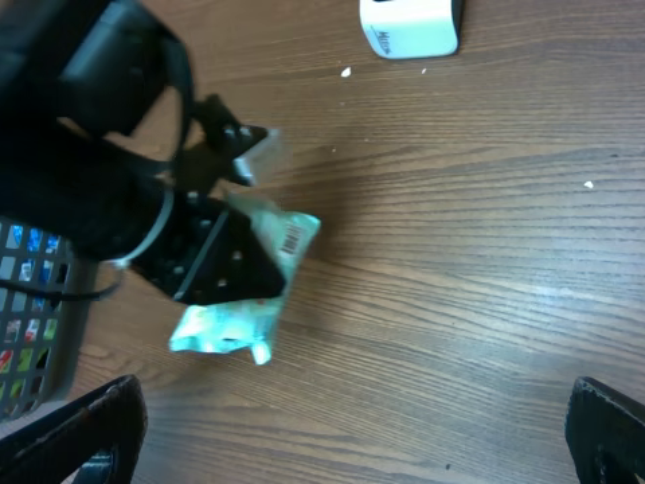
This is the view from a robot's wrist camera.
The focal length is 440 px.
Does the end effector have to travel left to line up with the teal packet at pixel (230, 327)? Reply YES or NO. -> YES
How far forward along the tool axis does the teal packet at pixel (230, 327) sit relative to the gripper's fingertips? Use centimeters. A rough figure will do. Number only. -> 22
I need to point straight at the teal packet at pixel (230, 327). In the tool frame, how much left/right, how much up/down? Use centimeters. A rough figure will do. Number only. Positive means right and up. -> (-10, -14)
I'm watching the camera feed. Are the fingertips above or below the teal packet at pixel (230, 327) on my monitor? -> below
